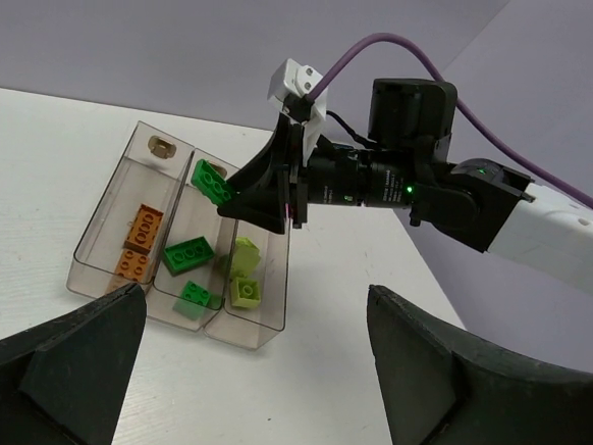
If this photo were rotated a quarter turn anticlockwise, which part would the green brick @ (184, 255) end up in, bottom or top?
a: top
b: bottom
b
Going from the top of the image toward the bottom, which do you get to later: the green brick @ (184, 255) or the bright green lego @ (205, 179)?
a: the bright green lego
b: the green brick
b
